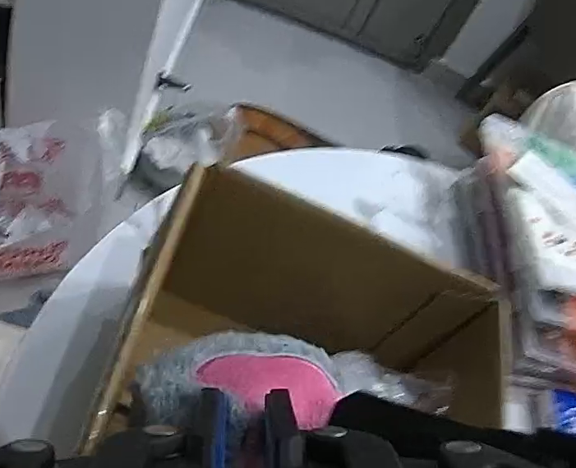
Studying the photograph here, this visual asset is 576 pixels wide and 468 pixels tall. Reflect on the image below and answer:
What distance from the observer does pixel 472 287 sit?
0.900 ft

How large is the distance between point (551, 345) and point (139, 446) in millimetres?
327

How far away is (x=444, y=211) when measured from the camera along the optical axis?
0.458m

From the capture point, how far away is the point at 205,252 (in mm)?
286

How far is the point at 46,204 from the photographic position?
990 mm

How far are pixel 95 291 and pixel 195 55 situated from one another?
138.3cm

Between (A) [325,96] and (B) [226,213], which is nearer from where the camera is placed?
(B) [226,213]

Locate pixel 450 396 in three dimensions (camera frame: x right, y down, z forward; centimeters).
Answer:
(7.6, 7.4, 26.9)

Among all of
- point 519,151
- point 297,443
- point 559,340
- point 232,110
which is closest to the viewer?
point 297,443

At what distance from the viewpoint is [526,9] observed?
1.715 metres

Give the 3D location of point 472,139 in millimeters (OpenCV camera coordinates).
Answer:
(551, -281, 1749)

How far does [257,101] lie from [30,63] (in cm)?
70.5

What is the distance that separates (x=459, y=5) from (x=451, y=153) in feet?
1.545

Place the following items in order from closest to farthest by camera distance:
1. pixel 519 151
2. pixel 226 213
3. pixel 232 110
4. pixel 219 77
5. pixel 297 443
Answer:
pixel 297 443 → pixel 226 213 → pixel 519 151 → pixel 232 110 → pixel 219 77

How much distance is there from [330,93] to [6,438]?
1.566 m

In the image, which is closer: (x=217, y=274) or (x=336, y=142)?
(x=217, y=274)

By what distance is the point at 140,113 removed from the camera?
3.673 ft

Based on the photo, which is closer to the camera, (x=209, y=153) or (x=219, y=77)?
(x=209, y=153)

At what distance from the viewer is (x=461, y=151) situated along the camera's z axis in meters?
1.779

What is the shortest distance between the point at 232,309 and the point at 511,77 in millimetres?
1696

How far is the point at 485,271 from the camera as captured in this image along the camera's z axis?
41.2 cm

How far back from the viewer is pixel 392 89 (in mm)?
1834

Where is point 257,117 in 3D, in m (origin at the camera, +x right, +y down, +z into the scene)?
(-0.074, -0.290, 1.497)
